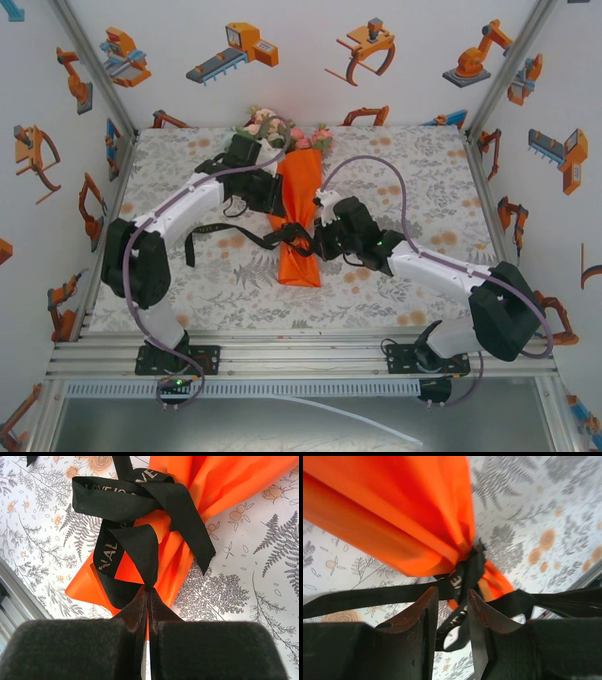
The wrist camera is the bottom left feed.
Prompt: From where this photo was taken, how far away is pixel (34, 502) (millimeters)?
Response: That's 321 millimeters.

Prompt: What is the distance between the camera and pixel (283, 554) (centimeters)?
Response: Its depth is about 20 centimeters.

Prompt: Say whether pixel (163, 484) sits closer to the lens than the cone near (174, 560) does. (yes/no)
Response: yes

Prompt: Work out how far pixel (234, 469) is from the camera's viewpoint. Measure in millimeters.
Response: It's roughly 166 millimeters from the lens.

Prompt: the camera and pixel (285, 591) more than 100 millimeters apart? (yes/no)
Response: yes

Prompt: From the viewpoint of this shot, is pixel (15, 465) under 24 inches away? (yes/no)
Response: yes

